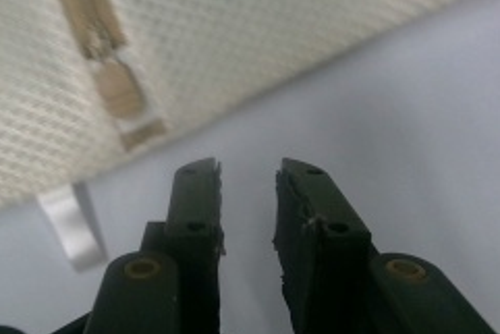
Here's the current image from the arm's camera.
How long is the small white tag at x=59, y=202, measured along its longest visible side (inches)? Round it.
1 inch
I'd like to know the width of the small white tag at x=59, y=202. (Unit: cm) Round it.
1 centimeter
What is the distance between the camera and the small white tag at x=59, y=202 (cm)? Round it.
15 centimeters
